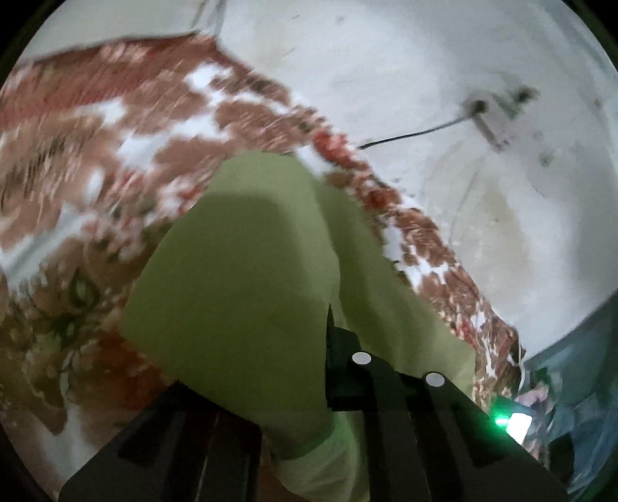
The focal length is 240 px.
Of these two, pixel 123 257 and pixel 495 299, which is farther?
pixel 495 299

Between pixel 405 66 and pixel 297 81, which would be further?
pixel 297 81

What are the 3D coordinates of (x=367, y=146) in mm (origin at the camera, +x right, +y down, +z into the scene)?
(155, -311, 615)

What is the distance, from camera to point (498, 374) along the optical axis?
2.103ft

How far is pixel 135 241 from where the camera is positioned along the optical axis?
16.9cm

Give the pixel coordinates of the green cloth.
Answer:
[251,270]

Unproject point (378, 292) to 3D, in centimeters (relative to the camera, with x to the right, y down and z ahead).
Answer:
(7.9, 4.4, 27.4)

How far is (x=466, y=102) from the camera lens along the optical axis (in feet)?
1.468

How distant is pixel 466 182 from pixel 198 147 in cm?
68.3

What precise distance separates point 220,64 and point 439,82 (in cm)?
58.6

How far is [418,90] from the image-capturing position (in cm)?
48.3

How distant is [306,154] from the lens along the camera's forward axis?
46.8 centimetres

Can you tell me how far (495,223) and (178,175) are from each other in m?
0.828

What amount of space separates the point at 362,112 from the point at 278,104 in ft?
0.769

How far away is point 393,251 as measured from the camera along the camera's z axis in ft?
1.719

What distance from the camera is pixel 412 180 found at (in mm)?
627

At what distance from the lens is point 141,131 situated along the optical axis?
225 mm

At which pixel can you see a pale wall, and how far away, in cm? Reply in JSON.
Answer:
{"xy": [425, 77], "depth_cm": 45.5}

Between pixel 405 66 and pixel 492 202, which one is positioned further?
pixel 492 202

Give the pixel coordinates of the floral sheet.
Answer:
(97,155)
